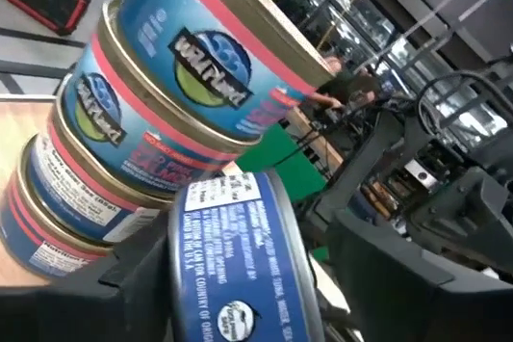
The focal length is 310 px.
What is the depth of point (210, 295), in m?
0.073
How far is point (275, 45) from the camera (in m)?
0.096
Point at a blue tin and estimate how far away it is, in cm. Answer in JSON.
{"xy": [236, 255], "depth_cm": 7.6}
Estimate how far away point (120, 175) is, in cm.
12.5
